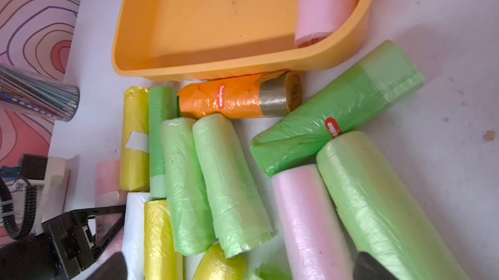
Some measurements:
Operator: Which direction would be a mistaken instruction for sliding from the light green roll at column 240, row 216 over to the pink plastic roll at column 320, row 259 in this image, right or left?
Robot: Left.
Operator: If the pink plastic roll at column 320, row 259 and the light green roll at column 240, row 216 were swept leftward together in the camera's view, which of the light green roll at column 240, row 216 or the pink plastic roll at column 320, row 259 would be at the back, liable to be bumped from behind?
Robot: The pink plastic roll.
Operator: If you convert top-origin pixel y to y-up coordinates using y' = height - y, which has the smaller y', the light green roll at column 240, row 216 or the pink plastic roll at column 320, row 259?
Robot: The pink plastic roll.
